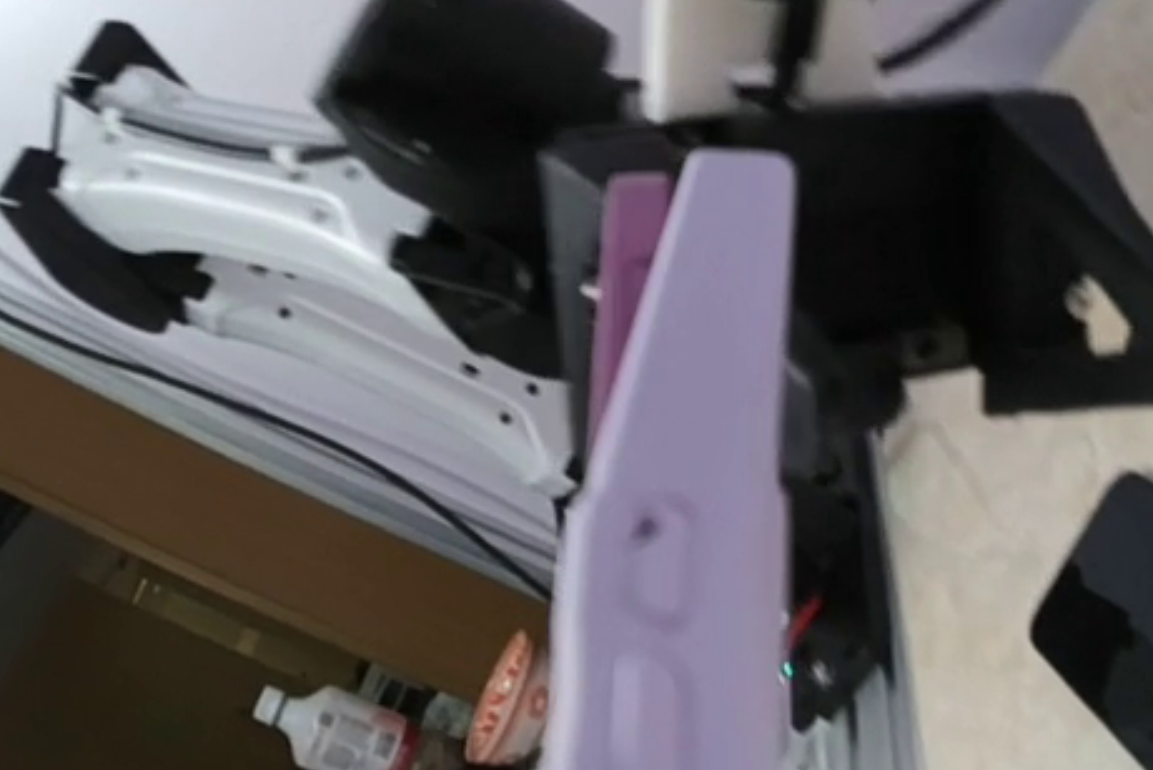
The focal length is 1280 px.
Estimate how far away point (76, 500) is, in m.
1.691
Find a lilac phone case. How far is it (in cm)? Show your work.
Position in the image: (635, 593)
Edge pixels: (562, 560), (785, 560)
Apparent span = 785 - 562 = 223 px
Physical span: about 1.3 cm
Depth = focal length * physical span / apparent span = 1280 * 1.3 / 223 = 7.5 cm
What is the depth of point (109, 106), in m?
0.468
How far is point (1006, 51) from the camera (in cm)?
71.8
